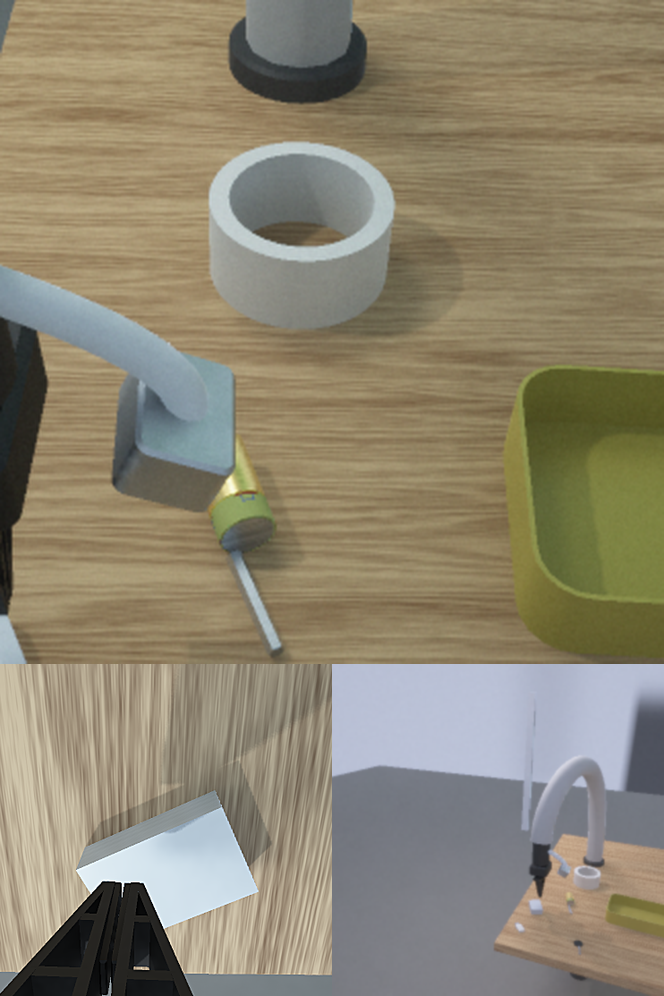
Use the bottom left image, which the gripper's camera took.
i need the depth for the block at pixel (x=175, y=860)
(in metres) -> 0.144
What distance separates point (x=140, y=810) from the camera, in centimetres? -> 15.6
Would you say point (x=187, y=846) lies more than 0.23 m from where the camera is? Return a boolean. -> false
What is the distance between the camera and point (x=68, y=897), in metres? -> 0.172
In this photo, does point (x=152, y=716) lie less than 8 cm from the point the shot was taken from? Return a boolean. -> false
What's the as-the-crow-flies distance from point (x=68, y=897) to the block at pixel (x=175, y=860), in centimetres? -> 5.5
